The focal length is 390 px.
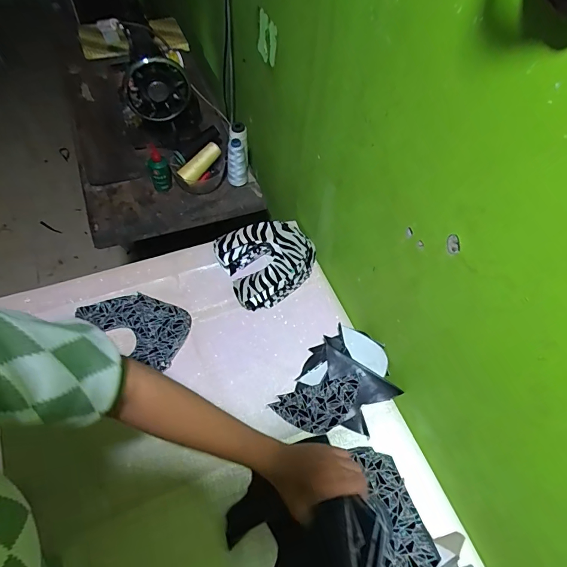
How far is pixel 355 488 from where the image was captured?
46.9 cm

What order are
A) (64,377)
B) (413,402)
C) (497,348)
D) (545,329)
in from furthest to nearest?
(413,402) > (497,348) > (545,329) > (64,377)

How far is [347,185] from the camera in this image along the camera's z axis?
24.41 inches

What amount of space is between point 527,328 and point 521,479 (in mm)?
194

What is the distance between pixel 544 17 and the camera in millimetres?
270

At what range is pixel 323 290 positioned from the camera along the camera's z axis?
0.792m

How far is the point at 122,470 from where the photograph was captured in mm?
611

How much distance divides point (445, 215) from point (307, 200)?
426 millimetres

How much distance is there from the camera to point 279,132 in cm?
110.7

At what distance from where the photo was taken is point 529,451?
41.6 cm

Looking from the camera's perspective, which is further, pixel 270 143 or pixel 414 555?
pixel 270 143

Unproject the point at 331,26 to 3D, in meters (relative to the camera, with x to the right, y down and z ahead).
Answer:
(0.071, -0.378, 0.574)

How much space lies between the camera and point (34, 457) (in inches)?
24.17

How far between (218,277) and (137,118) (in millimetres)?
517

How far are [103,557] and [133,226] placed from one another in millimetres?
618

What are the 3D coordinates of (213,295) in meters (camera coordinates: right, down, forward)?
(-0.139, 0.024, 0.775)

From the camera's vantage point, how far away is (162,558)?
21.48 inches

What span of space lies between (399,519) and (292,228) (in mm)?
532

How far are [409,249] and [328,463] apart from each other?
29.1cm

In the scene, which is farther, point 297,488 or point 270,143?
point 270,143

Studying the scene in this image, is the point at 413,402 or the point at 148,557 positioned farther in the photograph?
the point at 413,402

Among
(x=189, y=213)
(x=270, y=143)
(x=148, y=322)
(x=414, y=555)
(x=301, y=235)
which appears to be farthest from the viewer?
(x=270, y=143)

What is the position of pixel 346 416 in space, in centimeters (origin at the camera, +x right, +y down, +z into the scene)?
(10.3, 21.9, 64.5)
